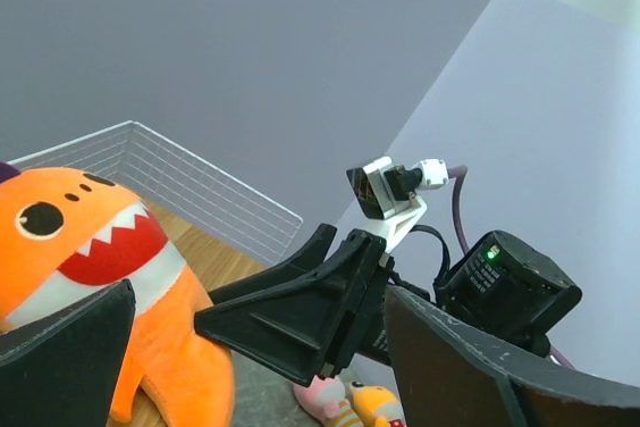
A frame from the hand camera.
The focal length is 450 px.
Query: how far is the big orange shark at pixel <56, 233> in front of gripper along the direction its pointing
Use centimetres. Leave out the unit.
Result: 7.0
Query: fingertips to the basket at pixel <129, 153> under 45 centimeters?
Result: yes
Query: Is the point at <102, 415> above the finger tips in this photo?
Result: no
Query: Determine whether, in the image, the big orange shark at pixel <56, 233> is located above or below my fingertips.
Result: above
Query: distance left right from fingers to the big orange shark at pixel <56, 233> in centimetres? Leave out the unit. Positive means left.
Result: 11.1
